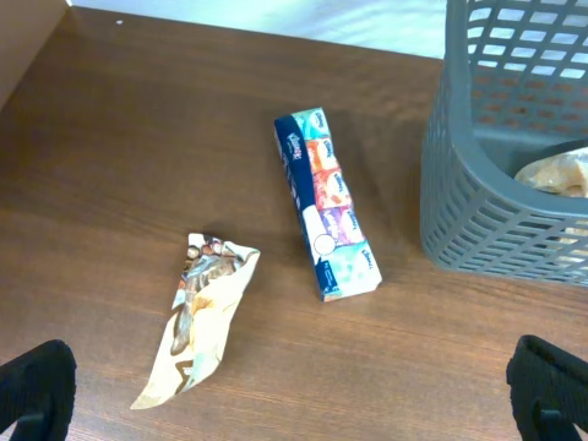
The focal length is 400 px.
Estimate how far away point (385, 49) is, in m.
0.703
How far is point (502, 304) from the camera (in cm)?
51.7
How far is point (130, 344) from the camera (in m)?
0.491
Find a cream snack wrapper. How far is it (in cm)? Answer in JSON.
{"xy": [221, 262], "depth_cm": 47.9}
